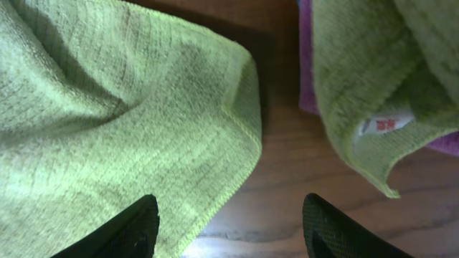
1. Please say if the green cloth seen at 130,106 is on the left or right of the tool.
left
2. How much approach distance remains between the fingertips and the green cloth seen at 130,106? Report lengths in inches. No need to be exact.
3 in
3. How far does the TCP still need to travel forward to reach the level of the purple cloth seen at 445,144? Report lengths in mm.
37 mm
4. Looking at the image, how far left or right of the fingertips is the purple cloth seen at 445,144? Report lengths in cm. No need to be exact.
right by 12 cm
